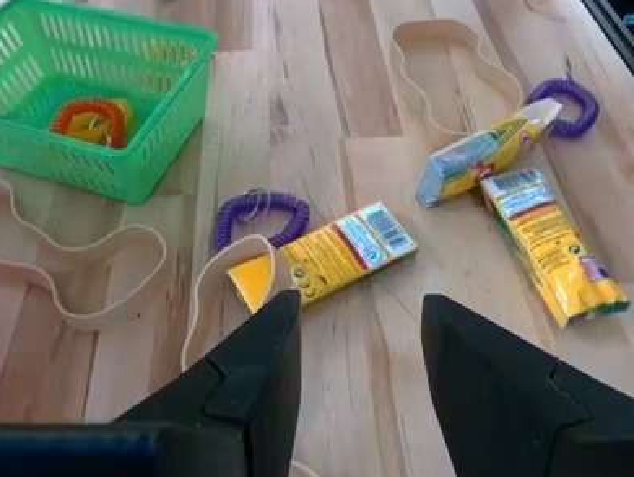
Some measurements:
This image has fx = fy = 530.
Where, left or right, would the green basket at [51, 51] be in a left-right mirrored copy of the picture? right
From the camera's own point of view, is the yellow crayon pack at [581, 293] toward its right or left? right
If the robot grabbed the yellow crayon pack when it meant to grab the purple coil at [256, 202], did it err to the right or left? right
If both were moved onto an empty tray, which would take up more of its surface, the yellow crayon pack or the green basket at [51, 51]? the green basket
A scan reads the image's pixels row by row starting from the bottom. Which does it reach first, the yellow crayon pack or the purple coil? the yellow crayon pack
